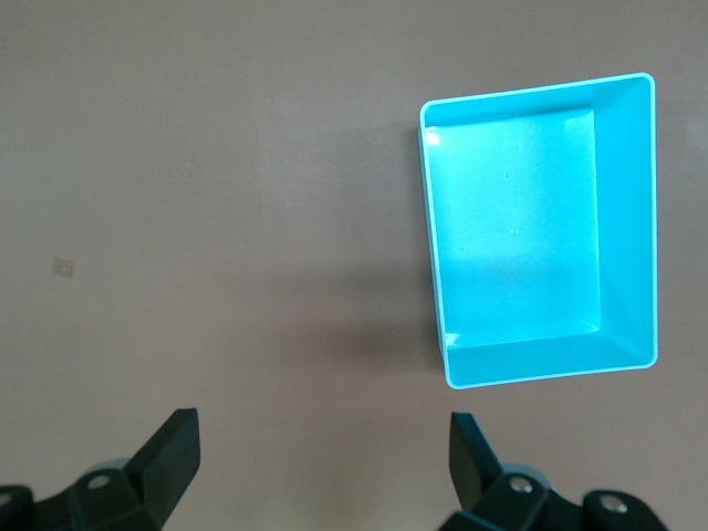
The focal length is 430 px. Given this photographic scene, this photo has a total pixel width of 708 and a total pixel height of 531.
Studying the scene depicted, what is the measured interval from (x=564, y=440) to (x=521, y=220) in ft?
1.057

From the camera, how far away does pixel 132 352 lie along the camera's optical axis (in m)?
0.600

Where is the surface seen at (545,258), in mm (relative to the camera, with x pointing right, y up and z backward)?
(249, 12, -562)

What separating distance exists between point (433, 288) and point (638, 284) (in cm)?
23.9

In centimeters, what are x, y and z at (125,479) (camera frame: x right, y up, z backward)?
(-6.1, -5.6, -11.1)

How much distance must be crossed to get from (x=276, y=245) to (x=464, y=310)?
0.875ft

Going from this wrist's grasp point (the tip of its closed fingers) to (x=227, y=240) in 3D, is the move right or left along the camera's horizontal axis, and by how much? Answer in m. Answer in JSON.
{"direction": "left", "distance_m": 0.162}

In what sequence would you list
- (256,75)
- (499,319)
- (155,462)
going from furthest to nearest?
1. (499,319)
2. (256,75)
3. (155,462)

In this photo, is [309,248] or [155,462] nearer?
[155,462]

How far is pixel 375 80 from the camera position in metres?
0.534

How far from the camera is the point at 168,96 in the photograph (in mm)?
544

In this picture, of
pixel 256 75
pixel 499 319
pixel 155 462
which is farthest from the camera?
pixel 499 319

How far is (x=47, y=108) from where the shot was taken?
550 mm

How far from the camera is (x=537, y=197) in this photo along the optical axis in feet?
1.805

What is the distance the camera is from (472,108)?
1.570 ft

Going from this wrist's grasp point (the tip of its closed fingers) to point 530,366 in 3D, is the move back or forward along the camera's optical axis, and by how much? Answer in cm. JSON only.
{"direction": "forward", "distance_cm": 34.8}

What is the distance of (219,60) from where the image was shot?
53.5 centimetres

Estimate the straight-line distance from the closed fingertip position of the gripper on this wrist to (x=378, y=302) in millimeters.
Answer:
418

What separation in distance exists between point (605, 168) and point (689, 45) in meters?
0.179

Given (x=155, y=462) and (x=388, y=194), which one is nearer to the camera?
(x=155, y=462)

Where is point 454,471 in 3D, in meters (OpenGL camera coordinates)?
(0.032, -0.067, -0.140)

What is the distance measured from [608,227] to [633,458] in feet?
1.121

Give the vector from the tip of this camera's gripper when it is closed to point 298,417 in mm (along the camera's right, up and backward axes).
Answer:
(-73, -155, -446)

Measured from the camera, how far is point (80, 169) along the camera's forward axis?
562mm

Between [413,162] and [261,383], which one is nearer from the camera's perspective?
[413,162]

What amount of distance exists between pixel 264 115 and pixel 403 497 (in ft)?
1.866

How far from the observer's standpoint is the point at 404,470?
2.028 ft
